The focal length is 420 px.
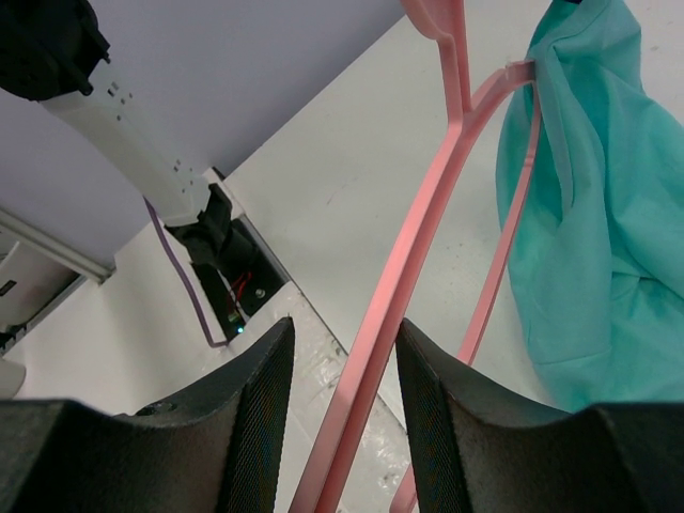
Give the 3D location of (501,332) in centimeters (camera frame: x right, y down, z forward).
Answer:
(15.6, 7.2, 43.4)

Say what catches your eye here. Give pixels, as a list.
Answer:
- hanger (422, 229)

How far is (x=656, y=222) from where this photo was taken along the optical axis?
0.356 meters

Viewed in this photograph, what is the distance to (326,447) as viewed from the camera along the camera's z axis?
4.09 inches

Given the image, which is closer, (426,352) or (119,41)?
(426,352)

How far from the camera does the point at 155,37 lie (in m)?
0.685

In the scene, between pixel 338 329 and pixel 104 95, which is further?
pixel 338 329

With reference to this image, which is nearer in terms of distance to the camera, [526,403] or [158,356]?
[526,403]

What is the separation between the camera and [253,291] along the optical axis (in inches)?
24.23

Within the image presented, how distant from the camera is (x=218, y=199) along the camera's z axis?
57.1cm

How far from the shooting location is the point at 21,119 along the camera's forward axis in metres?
0.654

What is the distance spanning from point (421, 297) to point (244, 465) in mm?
434

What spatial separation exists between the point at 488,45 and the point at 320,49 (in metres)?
0.336

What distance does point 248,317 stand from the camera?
1.973 feet

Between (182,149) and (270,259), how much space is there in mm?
339

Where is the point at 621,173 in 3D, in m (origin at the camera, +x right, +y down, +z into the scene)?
(0.232, -0.077, 0.356)

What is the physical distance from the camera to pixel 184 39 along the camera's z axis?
707mm

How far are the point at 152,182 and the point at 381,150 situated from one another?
34.5 centimetres
